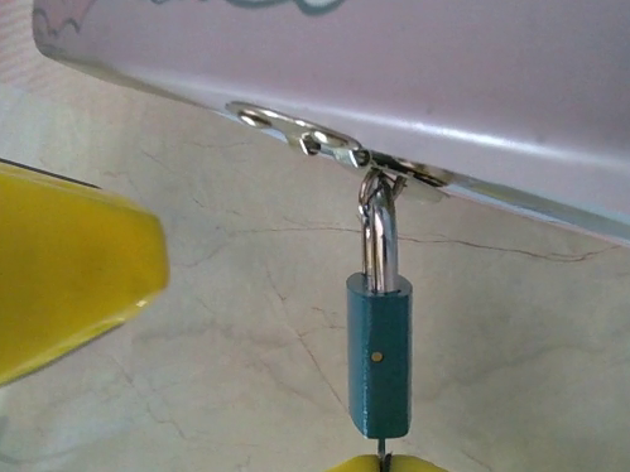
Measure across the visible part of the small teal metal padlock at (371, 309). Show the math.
Physical size ≈ 1.1 cm
Edge pixels: (347, 309), (410, 309)
Apparent size = 410 − 347 = 63 px
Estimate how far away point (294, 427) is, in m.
0.15
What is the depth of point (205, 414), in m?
0.18
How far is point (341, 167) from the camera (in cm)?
14.9
